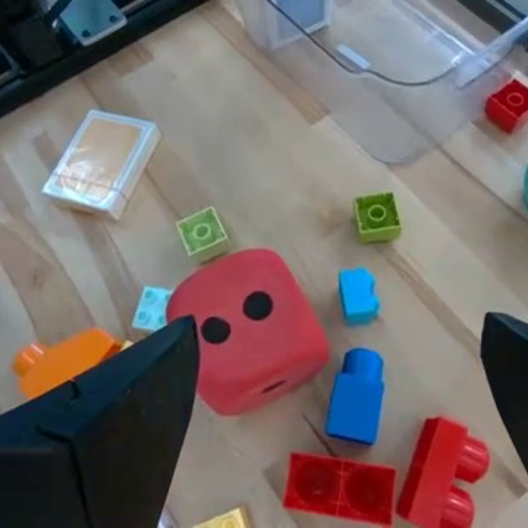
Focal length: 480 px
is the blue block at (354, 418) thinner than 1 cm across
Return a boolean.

False

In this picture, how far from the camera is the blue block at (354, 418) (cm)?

30 cm

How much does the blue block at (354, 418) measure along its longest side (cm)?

6 cm

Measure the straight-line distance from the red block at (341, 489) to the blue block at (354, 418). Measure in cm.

4 cm

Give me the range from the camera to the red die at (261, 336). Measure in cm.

27 cm

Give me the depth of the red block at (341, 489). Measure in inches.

11 in

